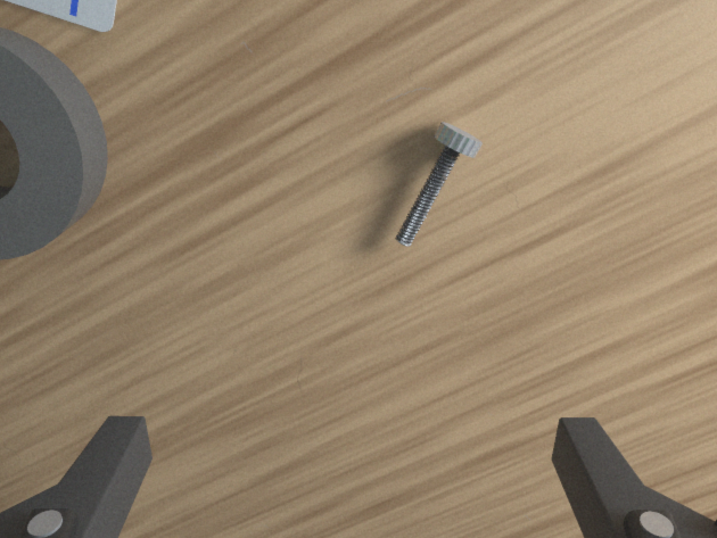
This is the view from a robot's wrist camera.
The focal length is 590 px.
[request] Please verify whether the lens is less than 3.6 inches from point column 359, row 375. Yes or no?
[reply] No.
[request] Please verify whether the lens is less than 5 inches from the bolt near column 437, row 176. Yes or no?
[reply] No.
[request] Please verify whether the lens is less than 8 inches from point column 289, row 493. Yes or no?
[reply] No.
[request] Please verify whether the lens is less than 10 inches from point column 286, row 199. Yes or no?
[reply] Yes.
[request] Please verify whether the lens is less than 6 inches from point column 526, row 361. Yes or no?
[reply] No.
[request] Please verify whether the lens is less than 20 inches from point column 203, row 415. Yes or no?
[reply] Yes.
